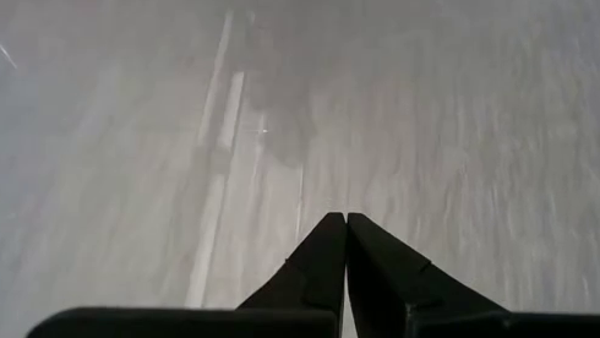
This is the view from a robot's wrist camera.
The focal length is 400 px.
Please tell me the depth of the spot at pixel (579, 255) as seen from the camera.
Approx. 210 millimetres.
Please tell me the depth of the spot at pixel (391, 86) as seen from the camera.
Approx. 272 millimetres.
Please tell me the depth of the spot at pixel (156, 132) as seen from the camera.
Approx. 260 millimetres.
Please tell me the depth of the spot at pixel (513, 60) as seen from the camera.
Approx. 280 millimetres.
Please tell me the depth of the spot at pixel (301, 230) as seen from the camera.
Approx. 222 millimetres.
Please tell me the depth of the spot at pixel (129, 115) as seen from the camera.
Approx. 268 millimetres.
How much distance separates the camera from the spot at pixel (412, 320)?
Approx. 57 millimetres.
Tell me the distance between the spot at pixel (579, 255) and the spot at pixel (412, 320).
Approx. 204 millimetres.
